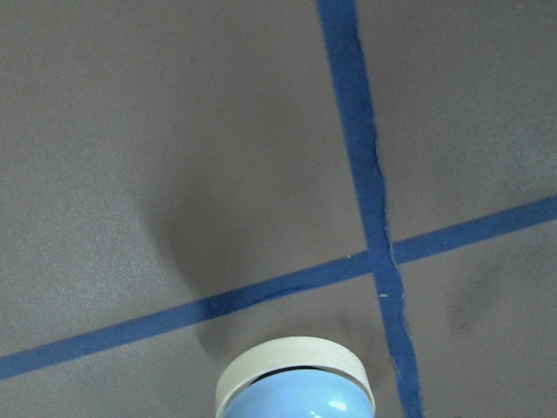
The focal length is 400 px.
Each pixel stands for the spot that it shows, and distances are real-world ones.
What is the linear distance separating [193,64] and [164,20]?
0.013 metres

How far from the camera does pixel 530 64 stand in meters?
0.123

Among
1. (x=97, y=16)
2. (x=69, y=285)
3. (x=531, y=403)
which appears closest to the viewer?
(x=97, y=16)

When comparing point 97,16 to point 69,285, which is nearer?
point 97,16

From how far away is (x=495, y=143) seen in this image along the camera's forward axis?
0.439 feet

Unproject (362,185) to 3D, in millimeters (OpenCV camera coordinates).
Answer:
(28, -9, 136)

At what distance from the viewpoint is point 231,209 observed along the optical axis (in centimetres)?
13.5

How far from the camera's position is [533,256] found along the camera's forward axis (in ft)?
0.513

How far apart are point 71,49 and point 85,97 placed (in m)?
0.013

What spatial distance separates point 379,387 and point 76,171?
0.151 m

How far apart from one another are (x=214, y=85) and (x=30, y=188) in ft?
0.216

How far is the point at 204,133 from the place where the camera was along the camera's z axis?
0.123m

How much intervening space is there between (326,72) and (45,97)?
0.264 ft

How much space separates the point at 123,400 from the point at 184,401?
25 mm

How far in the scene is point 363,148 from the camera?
0.426ft

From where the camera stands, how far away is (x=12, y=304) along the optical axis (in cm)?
14.3

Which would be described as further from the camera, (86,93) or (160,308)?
(160,308)

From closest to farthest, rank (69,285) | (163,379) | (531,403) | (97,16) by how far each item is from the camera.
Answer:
(97,16)
(69,285)
(163,379)
(531,403)

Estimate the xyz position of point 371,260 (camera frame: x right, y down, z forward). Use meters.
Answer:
(0.034, 0.018, 0.150)

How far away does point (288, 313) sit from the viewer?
0.157 metres

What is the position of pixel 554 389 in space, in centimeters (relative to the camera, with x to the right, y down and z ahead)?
(13.3, 8.6, 19.3)

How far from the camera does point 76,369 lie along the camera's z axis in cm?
15.9

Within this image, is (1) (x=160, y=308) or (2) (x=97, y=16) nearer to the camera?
(2) (x=97, y=16)
